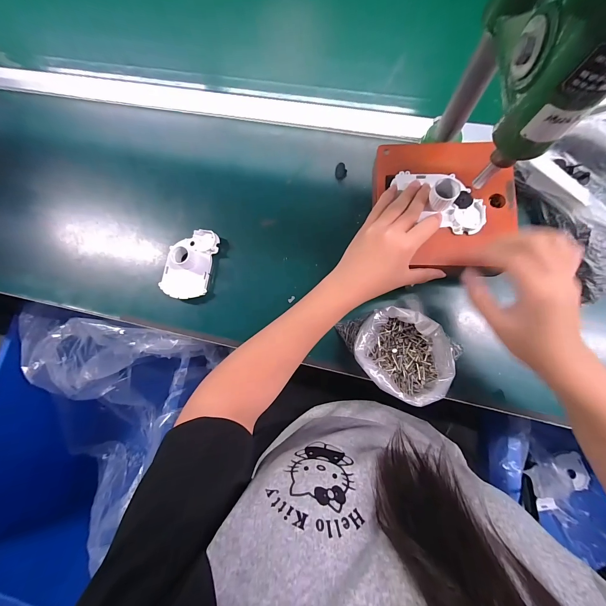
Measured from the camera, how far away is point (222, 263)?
40.0 cm

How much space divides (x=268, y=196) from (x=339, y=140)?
0.135 meters

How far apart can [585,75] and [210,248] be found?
38.0 centimetres

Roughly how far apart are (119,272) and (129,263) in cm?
2.1

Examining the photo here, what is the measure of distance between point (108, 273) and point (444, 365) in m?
0.486

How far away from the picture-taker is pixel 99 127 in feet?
1.550

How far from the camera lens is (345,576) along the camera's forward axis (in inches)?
7.73

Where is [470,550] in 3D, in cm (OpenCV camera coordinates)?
(11.6, 17.1, 18.9)

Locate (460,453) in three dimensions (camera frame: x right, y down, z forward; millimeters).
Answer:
(263, 252, 457)

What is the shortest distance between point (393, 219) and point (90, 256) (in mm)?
450

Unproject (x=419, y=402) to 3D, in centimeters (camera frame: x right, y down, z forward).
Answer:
(13.3, 11.3, 31.2)

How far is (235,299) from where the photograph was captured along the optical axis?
0.396m

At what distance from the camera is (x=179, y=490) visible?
0.719 ft

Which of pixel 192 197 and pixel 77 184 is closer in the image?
pixel 192 197

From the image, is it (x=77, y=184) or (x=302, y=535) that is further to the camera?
(x=77, y=184)

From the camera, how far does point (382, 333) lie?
33.5 cm

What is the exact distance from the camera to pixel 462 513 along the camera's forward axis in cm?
22.2

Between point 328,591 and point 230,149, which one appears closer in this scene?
point 328,591

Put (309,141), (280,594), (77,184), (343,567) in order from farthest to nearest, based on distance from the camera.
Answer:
(77,184)
(309,141)
(343,567)
(280,594)

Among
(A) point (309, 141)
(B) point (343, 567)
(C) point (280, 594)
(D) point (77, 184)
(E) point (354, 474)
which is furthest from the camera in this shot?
(D) point (77, 184)

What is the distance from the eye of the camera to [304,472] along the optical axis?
0.252 m

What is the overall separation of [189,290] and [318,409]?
290mm

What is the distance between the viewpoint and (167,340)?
1.270 feet
